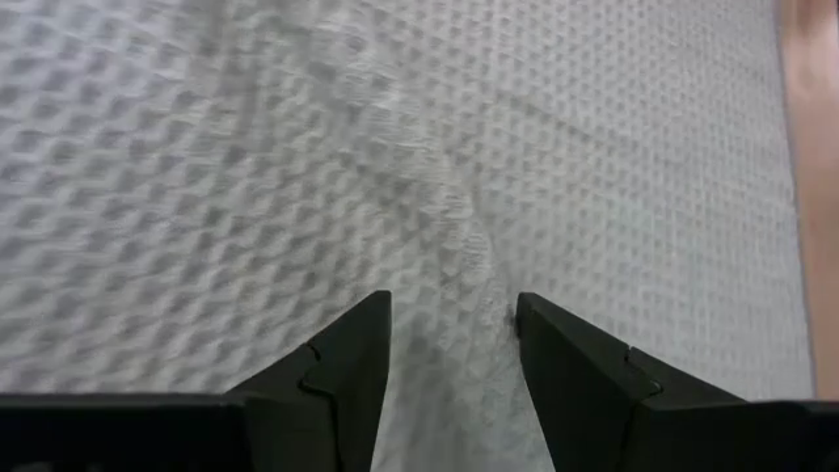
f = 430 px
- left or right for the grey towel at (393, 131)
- left
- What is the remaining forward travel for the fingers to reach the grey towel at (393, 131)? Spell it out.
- three centimetres
